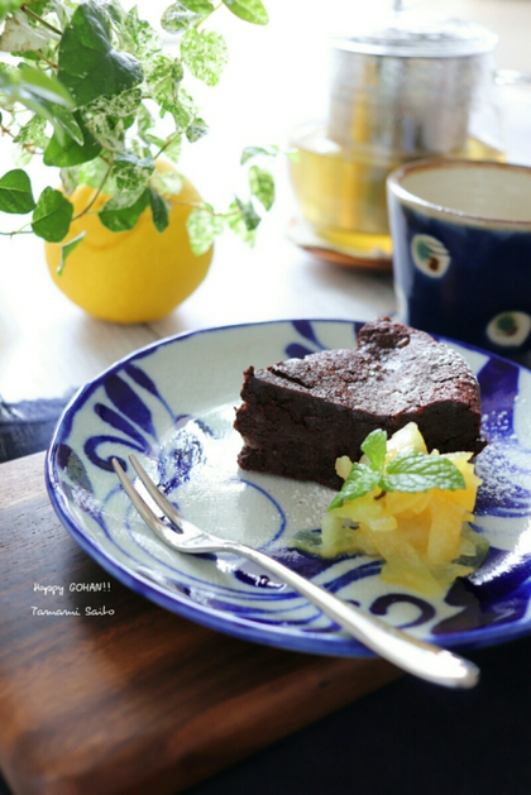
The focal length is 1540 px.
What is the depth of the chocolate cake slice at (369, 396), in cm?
59.1
